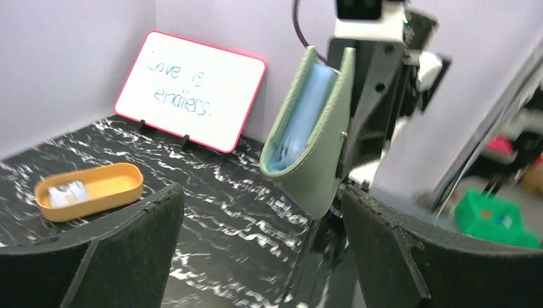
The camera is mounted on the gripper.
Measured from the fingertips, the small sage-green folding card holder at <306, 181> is 2.5 cm away.
